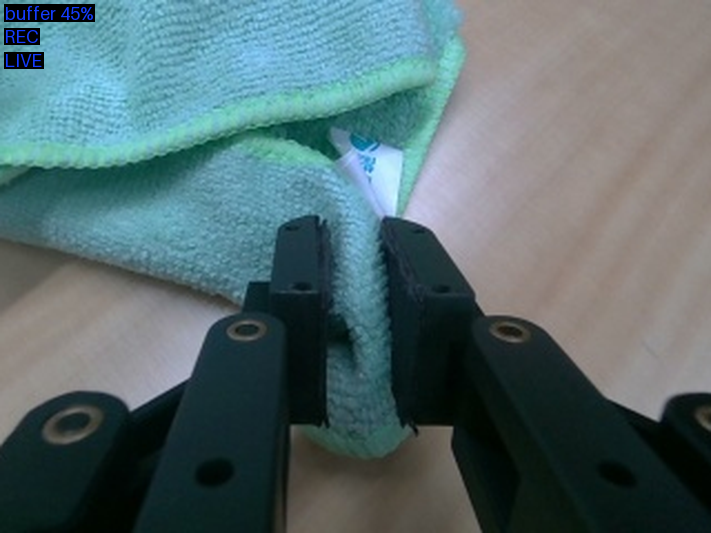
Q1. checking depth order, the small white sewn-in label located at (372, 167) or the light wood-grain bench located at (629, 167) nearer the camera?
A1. the small white sewn-in label

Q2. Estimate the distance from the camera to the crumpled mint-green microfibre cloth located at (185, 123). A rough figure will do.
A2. 0.09 m

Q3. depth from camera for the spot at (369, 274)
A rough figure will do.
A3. 0.09 m

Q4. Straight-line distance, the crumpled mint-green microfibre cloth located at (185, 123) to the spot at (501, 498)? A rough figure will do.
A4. 0.08 m

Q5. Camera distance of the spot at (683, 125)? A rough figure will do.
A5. 0.15 m

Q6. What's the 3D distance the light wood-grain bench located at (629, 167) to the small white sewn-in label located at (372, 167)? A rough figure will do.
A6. 0.08 m

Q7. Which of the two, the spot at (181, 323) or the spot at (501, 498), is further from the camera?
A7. the spot at (181, 323)

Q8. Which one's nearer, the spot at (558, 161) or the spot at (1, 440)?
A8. the spot at (1, 440)

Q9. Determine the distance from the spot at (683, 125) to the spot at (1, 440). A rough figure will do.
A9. 0.19 m

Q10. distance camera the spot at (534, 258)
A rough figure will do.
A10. 0.13 m

